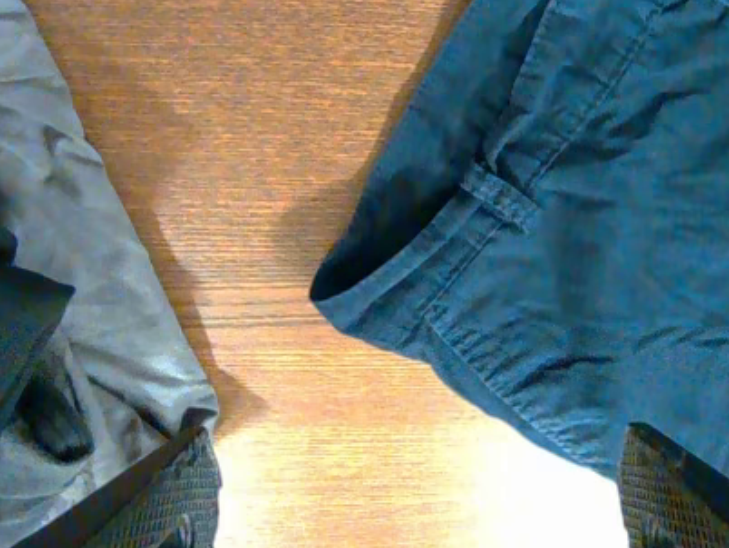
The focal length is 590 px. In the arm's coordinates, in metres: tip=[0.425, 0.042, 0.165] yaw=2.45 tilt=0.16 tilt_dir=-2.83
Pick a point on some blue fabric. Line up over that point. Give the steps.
Blue fabric: at (671, 238)
Where the gripper would land: (388, 203)
Offset right in the image ≈ 0.124 m
Offset up in the image ≈ -0.015 m
Image right, in the arm's axes = (cos(yaw), sin(yaw)) = (cos(2.45), sin(2.45)) = (-0.770, 0.638)
Image up, in the arm's axes = (-sin(yaw), cos(yaw)) = (-0.638, -0.770)
Move = offset right × image right + offset up × image up = 0.124 × (-0.770, 0.638) + (-0.015) × (-0.638, -0.770) = (-0.086, 0.091) m
New position = tip + move = (0.425, 0.042) + (-0.086, 0.091) = (0.339, 0.133) m
Distance to move = √((-0.086)² + 0.091²) = 0.125 m
Already lined up (within 0.02 m)? 0.125 ≥ 0.02, so no
